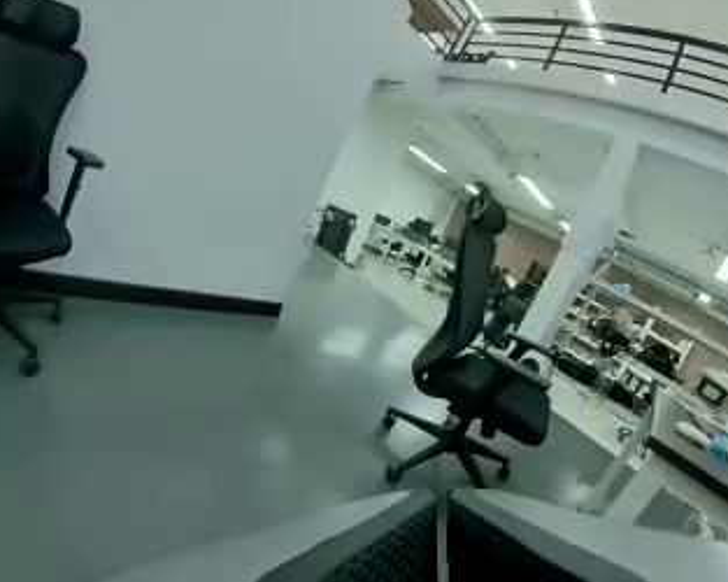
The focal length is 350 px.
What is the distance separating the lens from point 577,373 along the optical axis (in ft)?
8.30

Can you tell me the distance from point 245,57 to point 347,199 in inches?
137.97

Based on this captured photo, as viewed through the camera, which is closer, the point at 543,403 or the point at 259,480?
the point at 259,480

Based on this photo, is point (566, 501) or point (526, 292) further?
point (526, 292)

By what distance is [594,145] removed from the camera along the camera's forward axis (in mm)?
2797

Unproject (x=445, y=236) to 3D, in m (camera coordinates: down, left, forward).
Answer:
(-0.848, -1.219, 5.217)

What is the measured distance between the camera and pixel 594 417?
293.0cm

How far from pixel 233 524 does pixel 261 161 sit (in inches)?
62.65

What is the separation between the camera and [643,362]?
2177 millimetres

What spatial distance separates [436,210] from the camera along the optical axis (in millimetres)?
5595

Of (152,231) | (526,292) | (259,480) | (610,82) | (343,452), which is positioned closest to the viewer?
(259,480)

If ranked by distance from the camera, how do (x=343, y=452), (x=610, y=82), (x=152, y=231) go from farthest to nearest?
(x=610, y=82) > (x=152, y=231) > (x=343, y=452)

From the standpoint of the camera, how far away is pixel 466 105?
11.262 ft

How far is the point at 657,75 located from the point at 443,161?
307.6cm

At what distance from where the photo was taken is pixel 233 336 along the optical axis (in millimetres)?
1843

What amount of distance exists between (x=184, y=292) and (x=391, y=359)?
1.36 meters

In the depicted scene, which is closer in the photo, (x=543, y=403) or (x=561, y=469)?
(x=543, y=403)

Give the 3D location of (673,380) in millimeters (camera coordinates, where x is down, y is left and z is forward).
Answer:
(665, -2347, 1987)

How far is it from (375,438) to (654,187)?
355.4cm

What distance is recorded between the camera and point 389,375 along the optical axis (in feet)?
7.03

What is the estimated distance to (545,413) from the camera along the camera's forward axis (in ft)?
4.02

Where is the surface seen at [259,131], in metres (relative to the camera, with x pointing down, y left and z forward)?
(-0.785, 0.531, 1.691)

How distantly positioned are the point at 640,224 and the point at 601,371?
250.3cm
